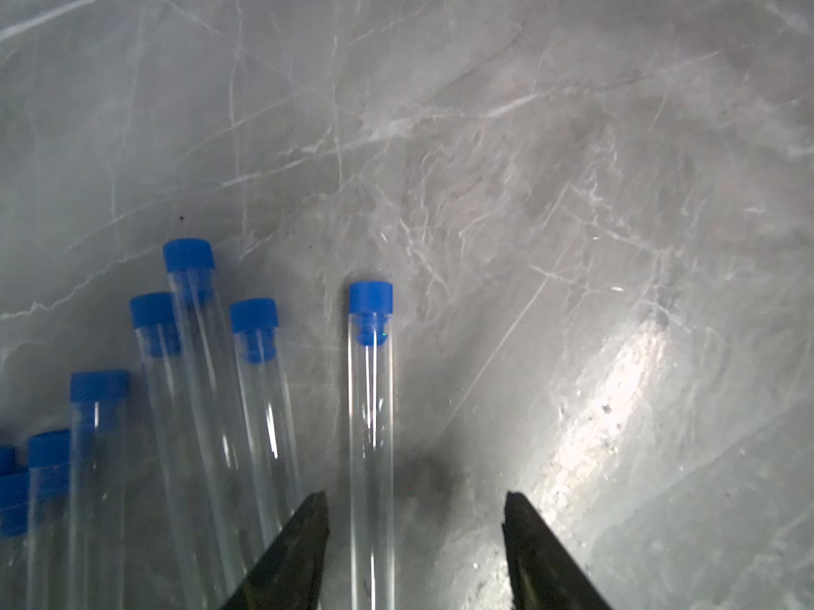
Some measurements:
### Longest side of the blue stopper located at (152, 308) — how long?
2 centimeters

### What's the as-the-crow-flies distance from the test tube located at (370, 304) to the blue stopper located at (152, 308)?
8 centimeters

